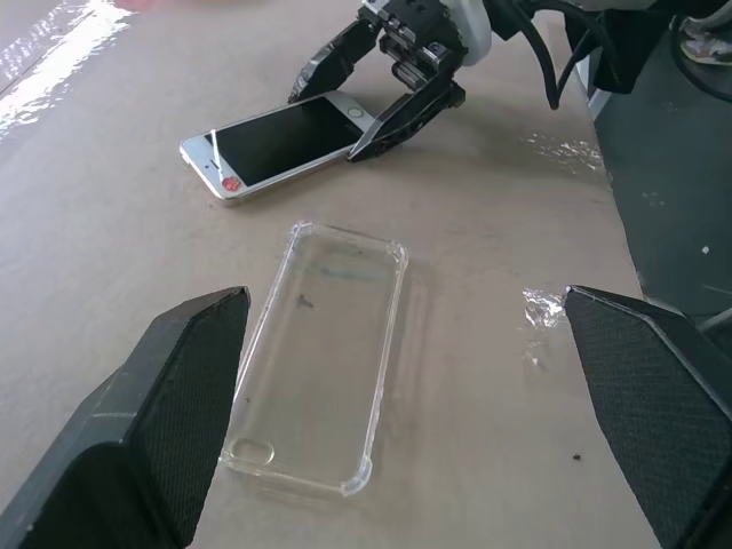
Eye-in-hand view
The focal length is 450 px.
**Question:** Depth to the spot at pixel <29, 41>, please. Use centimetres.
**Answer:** 31.2 cm

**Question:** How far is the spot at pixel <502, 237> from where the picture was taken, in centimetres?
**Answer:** 25.5 cm

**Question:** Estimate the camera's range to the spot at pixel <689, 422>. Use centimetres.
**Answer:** 6.4 cm

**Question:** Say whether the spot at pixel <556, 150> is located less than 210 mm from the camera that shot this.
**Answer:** no

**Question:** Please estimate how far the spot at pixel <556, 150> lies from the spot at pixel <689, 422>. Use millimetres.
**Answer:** 281 mm

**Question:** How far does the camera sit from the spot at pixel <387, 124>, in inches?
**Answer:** 10.6 in

